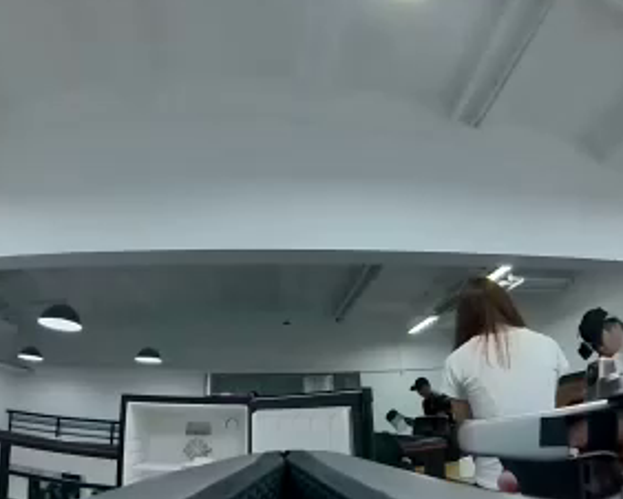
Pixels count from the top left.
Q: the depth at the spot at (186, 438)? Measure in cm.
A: 101 cm.
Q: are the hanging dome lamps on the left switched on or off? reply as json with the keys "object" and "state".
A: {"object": "hanging dome lamps", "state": "on"}
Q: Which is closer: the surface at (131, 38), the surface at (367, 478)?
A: The surface at (367, 478).
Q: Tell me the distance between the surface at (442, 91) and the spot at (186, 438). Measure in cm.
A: 320 cm.
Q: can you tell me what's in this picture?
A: a wide view of an indoor room with a big pale ceiling, some lamps, a dark-edged box-like thing with a white inside, and a few people on the right, one with long hair and a white t-shirt facing away.
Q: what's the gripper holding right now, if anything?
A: nothing that i can see
